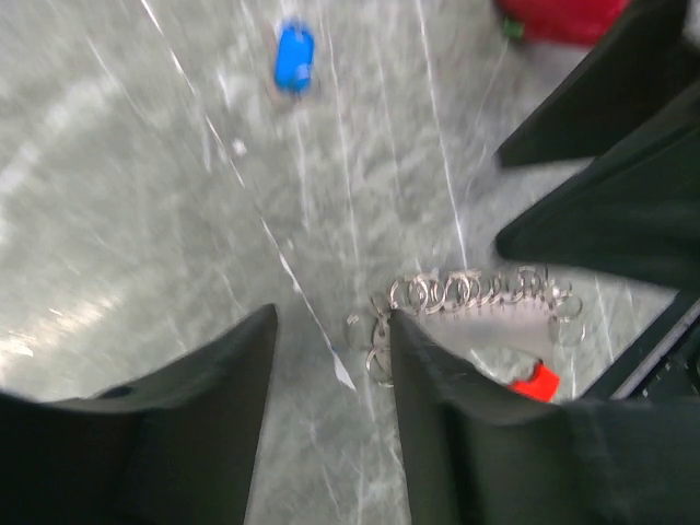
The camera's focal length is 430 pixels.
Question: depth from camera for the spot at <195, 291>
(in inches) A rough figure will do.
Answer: About 9 inches.

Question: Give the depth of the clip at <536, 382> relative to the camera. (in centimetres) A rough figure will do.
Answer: About 29 centimetres.

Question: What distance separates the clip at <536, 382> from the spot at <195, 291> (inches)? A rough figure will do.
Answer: About 9 inches.

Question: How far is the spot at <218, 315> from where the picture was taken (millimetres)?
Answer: About 222 millimetres.

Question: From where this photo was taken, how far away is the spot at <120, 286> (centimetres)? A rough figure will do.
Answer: About 21 centimetres.

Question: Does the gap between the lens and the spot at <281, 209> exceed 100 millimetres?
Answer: Yes.

